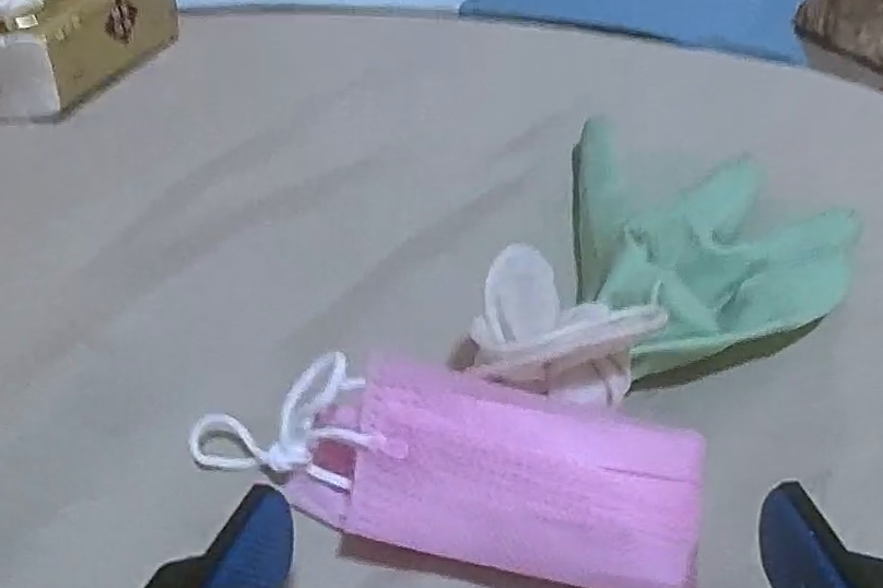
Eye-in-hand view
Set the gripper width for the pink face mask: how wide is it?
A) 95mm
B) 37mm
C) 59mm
B)

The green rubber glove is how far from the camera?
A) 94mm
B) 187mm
B)

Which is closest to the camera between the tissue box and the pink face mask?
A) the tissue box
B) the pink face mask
B)

